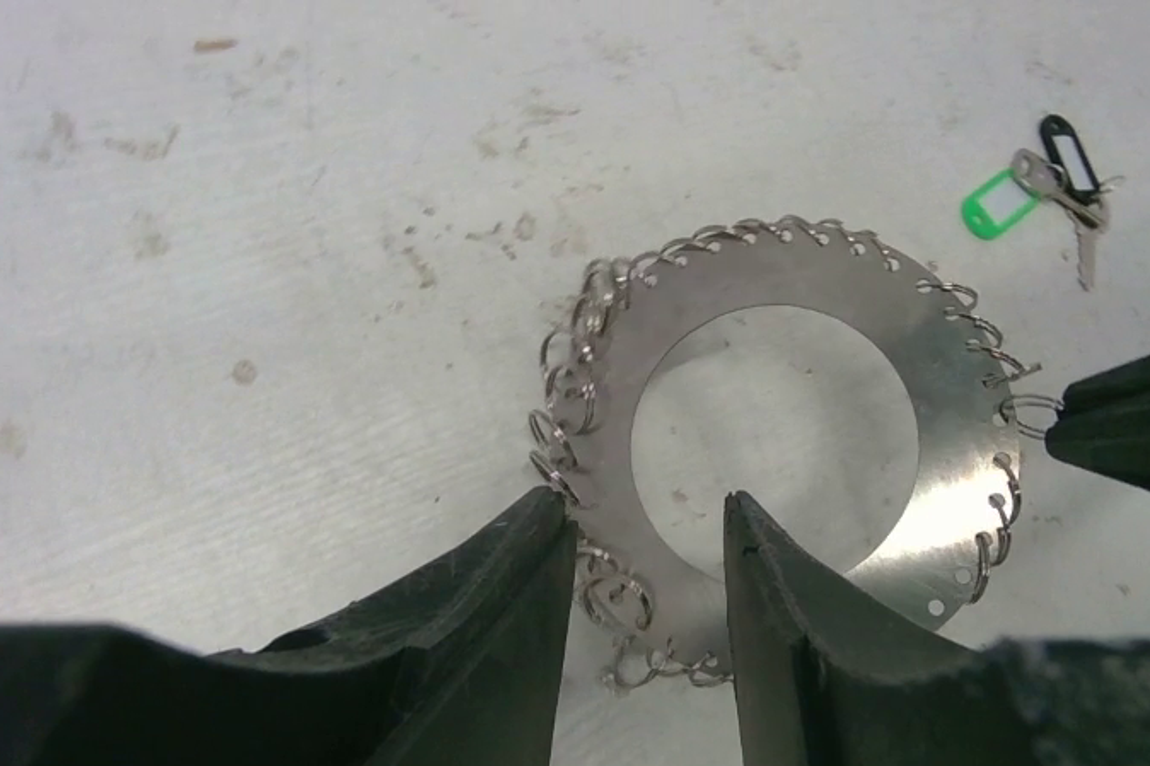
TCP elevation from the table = 4 in
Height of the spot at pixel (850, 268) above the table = 2 in
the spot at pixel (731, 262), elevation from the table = 2 in
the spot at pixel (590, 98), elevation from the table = 0 in
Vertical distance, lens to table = 9 in
